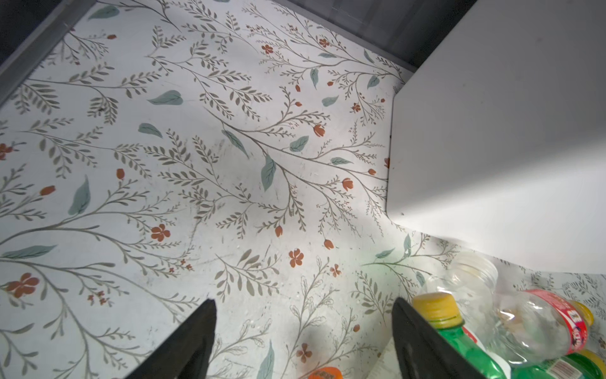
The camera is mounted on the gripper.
more distant of the spot at pixel <456, 337> / the spot at pixel <288, 93>:
The spot at pixel <288, 93>.
depth reading for the spot at pixel <81, 28>:
8.8 in.
sensor-to-spot at pixel <432, 87> distance:
9.6 in.
lens-to-spot at pixel <420, 176> distance:
8.8 in.
the spot at pixel <294, 242> distance from lens:
8.8 in.
measured depth of the spot at pixel <144, 56>:
9.3 in.
